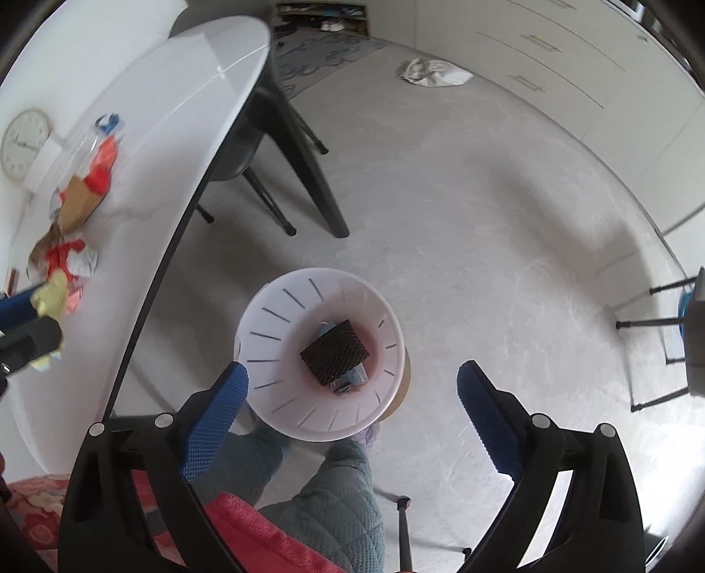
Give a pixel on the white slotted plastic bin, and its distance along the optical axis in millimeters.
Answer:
[282, 318], 477 millimeters

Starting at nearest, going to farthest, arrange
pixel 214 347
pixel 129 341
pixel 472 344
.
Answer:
pixel 129 341, pixel 472 344, pixel 214 347

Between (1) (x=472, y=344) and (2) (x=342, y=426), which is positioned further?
(1) (x=472, y=344)

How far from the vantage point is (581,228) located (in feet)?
2.85

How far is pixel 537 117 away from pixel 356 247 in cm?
133.5

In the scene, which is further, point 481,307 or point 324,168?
point 324,168

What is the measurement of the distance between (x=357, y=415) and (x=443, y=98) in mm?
1485

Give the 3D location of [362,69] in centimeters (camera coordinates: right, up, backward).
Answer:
(6.9, 135.2, -124.6)

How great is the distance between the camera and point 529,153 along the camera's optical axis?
980 millimetres

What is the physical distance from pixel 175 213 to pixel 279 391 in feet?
1.14

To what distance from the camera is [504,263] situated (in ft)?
2.89

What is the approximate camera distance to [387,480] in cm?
74.9

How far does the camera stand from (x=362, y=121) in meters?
1.11

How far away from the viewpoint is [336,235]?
94.6cm

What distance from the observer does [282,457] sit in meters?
0.75

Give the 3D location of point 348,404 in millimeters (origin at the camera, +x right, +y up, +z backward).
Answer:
(-6, -208, -469)

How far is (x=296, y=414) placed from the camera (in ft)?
1.34

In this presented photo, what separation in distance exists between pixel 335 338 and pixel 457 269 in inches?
21.59
